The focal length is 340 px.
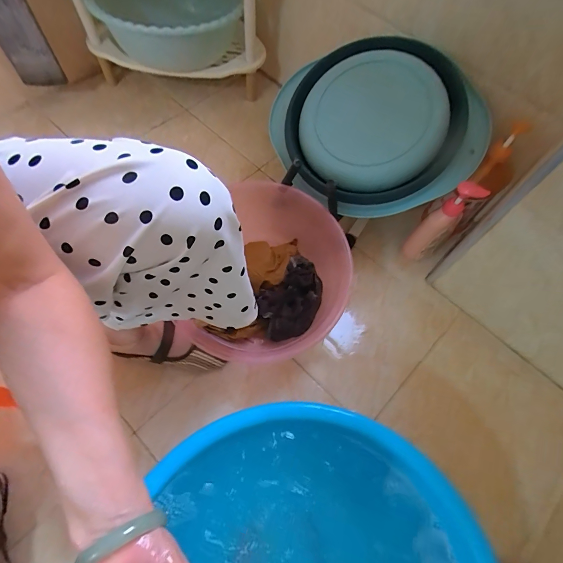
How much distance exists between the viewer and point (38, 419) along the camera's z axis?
251mm

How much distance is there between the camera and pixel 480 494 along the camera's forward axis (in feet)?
1.961

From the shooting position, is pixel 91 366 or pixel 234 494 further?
pixel 234 494

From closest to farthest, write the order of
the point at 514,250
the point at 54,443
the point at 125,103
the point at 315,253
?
1. the point at 54,443
2. the point at 514,250
3. the point at 315,253
4. the point at 125,103

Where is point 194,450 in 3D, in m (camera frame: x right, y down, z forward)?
(-0.118, 0.229, 0.457)

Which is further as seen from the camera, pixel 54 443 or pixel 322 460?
pixel 322 460

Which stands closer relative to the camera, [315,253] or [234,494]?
[234,494]

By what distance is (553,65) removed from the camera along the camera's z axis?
2.128 feet

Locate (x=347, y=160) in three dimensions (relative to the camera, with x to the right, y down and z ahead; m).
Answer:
(0.122, -0.225, 0.631)

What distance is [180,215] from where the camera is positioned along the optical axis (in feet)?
0.952

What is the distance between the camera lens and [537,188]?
0.479 meters

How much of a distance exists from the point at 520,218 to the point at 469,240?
5.52 inches

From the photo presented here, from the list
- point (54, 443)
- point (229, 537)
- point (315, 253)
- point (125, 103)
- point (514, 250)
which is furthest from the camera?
point (125, 103)

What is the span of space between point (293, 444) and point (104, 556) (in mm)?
280

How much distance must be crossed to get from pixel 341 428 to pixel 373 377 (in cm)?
21.1

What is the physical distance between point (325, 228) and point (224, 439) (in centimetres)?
42.2

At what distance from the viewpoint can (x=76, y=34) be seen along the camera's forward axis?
0.844m

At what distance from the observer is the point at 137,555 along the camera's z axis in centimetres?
24.9

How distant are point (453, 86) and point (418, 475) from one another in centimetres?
65.5

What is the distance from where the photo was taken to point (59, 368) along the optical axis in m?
0.255

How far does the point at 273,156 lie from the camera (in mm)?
903

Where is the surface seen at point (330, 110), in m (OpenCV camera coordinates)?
(0.092, -0.319, 0.630)

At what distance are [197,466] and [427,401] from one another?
17.57 inches
